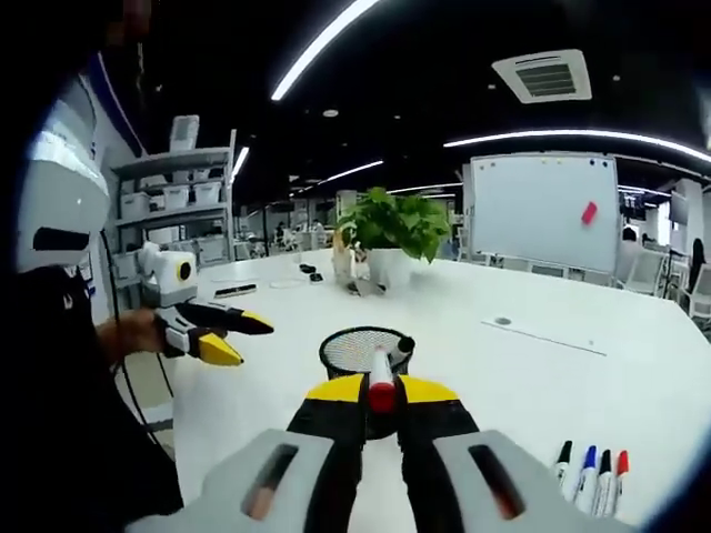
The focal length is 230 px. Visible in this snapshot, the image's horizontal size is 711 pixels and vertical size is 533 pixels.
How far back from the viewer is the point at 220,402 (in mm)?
232

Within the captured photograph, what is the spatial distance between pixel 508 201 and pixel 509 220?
112 mm

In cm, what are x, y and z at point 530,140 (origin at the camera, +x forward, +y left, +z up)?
(317.6, -300.3, 243.3)

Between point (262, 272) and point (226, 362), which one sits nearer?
point (226, 362)

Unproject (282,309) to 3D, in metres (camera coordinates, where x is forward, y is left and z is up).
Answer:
(0.601, 0.243, -0.110)

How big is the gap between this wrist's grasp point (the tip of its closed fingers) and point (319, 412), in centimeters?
6.4

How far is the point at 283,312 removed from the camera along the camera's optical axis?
1.905 ft

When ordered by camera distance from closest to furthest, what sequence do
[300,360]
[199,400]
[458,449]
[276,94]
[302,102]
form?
[458,449] < [199,400] < [300,360] < [276,94] < [302,102]

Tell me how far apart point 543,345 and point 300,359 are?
1.450 ft

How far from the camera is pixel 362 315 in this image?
0.555m

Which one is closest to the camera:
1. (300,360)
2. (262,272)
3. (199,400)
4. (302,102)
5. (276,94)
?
(199,400)

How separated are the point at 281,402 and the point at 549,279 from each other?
1.001m

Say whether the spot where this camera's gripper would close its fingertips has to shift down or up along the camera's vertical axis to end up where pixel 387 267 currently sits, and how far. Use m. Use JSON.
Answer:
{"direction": "up", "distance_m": 0.061}

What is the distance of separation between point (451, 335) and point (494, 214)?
109.8cm

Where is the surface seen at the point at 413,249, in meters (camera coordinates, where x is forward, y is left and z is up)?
(0.701, -0.127, 0.059)

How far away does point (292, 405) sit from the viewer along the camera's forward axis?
249 mm

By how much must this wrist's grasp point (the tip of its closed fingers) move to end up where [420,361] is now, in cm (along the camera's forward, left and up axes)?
(22.3, -6.7, -9.4)

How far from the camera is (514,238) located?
3.818ft

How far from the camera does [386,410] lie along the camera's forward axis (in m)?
0.095

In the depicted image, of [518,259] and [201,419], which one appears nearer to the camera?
[201,419]

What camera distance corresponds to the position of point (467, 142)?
153.32 inches

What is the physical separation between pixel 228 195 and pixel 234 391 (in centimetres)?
221.5

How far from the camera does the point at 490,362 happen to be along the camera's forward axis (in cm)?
32.0

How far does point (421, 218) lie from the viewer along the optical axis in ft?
2.166

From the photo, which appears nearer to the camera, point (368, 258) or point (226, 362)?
point (226, 362)

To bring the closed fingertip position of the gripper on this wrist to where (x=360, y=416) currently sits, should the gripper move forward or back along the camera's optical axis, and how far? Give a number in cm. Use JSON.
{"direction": "back", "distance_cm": 5.5}

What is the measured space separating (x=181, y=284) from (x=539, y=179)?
1492 mm
